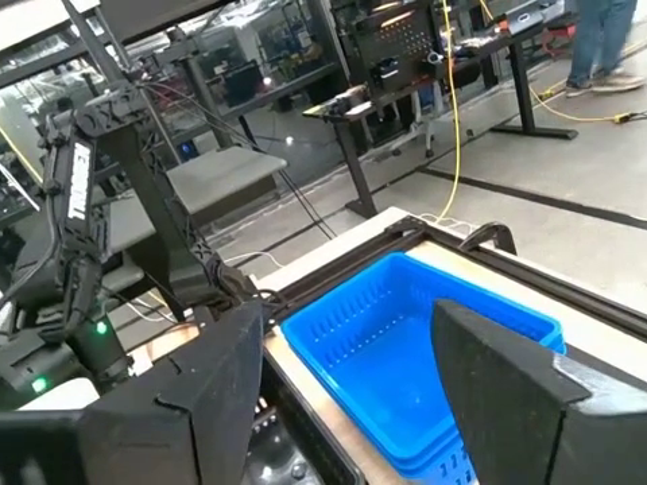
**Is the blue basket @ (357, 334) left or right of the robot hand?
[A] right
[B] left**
[A]

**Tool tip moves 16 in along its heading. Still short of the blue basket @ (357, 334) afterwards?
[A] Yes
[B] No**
[B]

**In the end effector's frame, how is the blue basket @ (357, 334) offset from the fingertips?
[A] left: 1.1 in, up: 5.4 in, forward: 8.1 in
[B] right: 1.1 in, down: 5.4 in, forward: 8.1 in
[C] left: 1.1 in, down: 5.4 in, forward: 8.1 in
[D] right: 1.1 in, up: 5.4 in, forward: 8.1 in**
[B]

